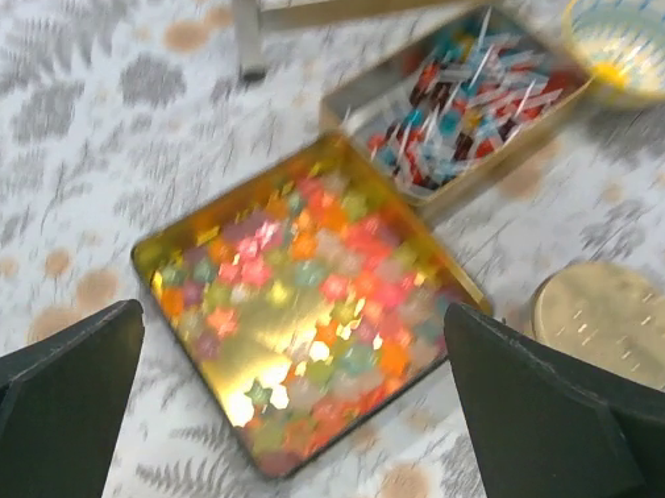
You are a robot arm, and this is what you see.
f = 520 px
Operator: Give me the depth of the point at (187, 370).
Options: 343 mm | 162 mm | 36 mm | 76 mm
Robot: 343 mm
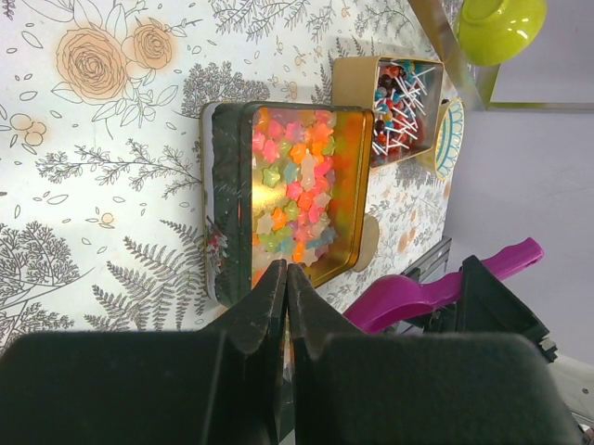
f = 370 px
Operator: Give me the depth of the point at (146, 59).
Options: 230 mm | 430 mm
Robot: 230 mm
